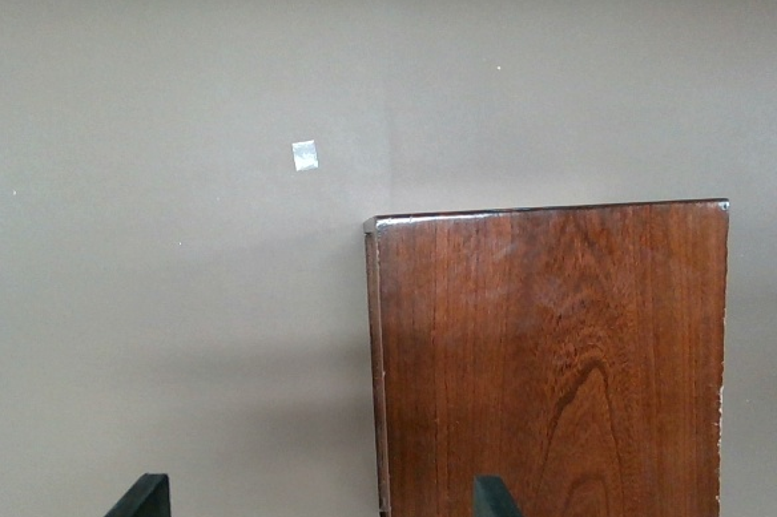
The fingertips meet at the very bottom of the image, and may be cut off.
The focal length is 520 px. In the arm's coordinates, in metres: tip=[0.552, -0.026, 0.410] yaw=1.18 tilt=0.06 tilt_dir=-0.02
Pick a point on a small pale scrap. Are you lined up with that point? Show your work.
Small pale scrap: at (305, 156)
Spot straight below the gripper: (338, 301)
Gap right in the image ≈ -0.031 m
Gap up in the image ≈ 0.157 m
Image right, in the arm's axes = (cos(yaw), sin(yaw)) = (cos(1.18), sin(1.18)) = (0.381, 0.925)
Image up, in the arm's axes = (-sin(yaw), cos(yaw)) = (-0.925, 0.381)
Move = gap right × image right + gap up × image up = -0.031 × (0.381, 0.925) + 0.157 × (-0.925, 0.381) = (-0.157, 0.031) m
New position = tip + move = (0.552, -0.026) + (-0.157, 0.031) = (0.395, 0.005) m
Distance to move = √((-0.157)² + 0.031²) = 0.160 m
Lined up (within 0.02 m)? 0.160 ≥ 0.02, so no
